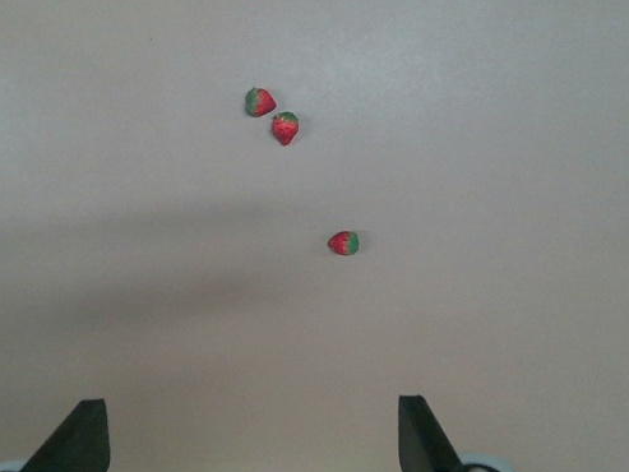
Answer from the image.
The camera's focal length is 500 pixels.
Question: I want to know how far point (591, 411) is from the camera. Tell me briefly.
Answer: Approximately 707 millimeters.

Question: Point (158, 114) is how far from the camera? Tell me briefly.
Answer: Looks like 587 millimeters.

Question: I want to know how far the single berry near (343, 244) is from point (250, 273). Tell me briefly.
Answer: Estimated: 127 millimeters.

